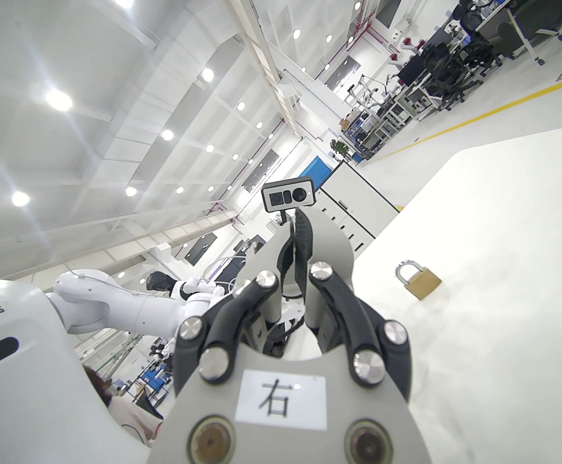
further back: the spot at pixel (484,281) or the spot at pixel (69,229): The spot at pixel (69,229).
the padlock compared to the spot at pixel (249,182), nearer: The padlock.
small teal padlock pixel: Not in the image.
